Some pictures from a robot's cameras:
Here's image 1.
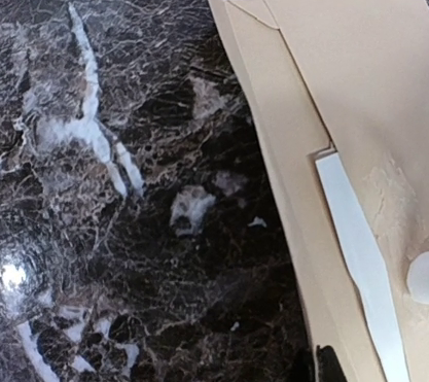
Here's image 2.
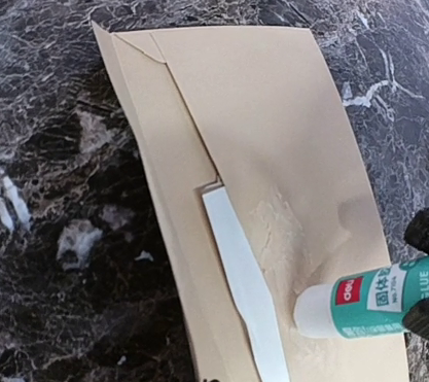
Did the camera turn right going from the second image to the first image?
no
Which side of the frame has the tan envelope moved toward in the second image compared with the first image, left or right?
left
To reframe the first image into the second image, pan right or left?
right
